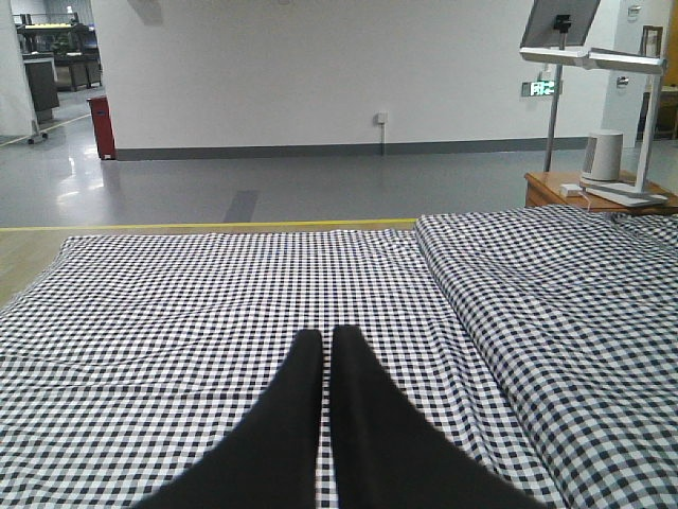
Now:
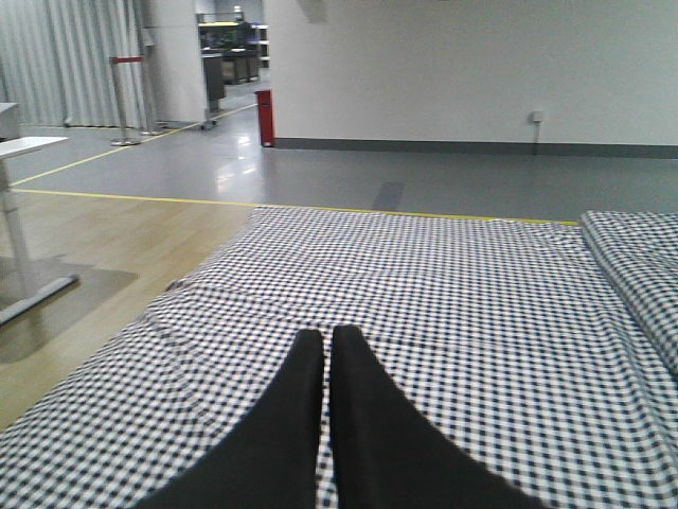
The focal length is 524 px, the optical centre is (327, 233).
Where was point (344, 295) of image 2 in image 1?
[164, 342]
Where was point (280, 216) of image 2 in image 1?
[97, 248]
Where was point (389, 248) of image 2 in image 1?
[223, 275]
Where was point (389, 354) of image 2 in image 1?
[209, 415]
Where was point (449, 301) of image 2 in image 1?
[284, 333]
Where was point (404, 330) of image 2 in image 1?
[229, 379]
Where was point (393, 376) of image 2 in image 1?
[210, 446]
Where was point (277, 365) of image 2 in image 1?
[63, 455]
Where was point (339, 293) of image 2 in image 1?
[157, 340]
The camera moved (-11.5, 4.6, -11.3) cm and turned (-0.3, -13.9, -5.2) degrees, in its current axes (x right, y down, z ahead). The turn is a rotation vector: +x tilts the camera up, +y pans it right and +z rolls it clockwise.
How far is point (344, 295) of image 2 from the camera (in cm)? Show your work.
In image 1: (164, 342)
Lens distortion: small
Corrected for the turn = (164, 342) rotated by (0.3, 13.9, 5.2) degrees = (287, 325)
Shift in x = 287 - 344 = -57 px
Pixels from centre = 287 - 327 = -40 px
Depth = (focal length * move right - pixels from centre * move ahead) / shift = (524 * (-11.5) - (-40) * (-11.3)) / (-57) = (-6026 - 452) / (-57) = -6478 / (-57) = 113.6 cm
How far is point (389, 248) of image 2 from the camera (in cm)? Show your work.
In image 1: (223, 275)
Lens distortion: small
Corrected for the turn = (223, 275) rotated by (0.3, 13.9, 5.2) degrees = (348, 268)
Shift in x = 348 - 389 = -41 px
Pixels from centre = 348 - 327 = 21 px
Depth = (focal length * move right - pixels from centre * move ahead) / shift = (524 * (-11.5) - 21 * (-11.3)) / (-41) = (-6026 - (-237.3)) / (-41) = -5788.7 / (-41) = 141.2 cm
